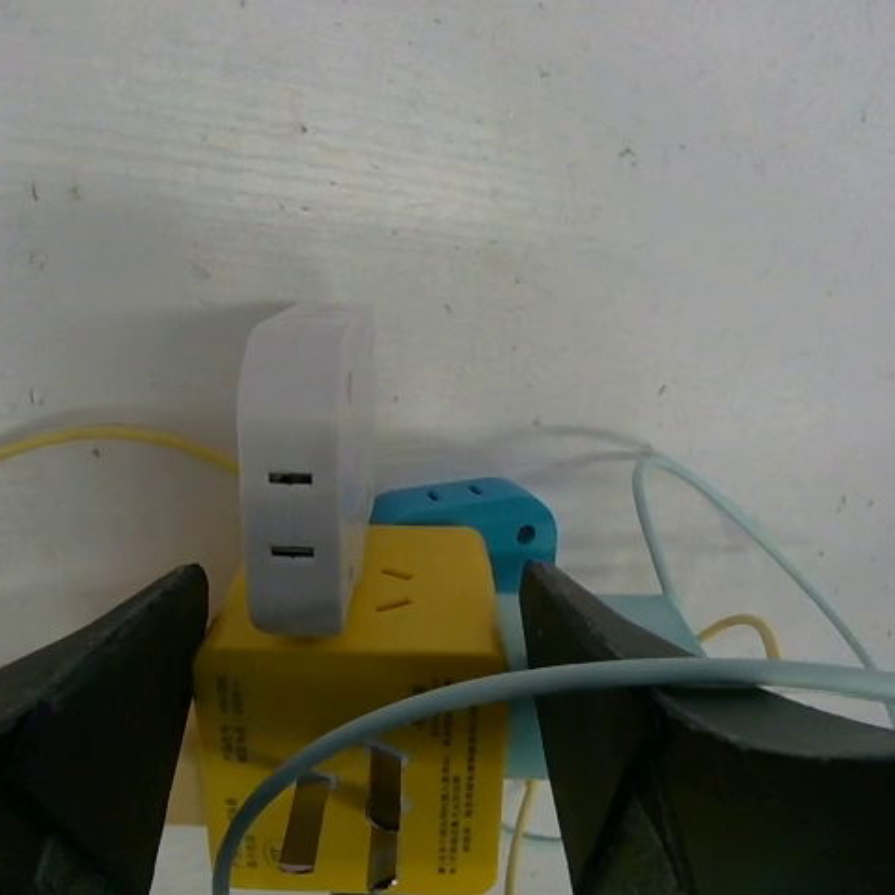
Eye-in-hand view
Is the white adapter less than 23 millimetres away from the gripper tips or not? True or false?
false
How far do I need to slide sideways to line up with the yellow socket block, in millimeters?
right 11
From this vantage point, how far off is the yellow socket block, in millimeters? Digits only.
131
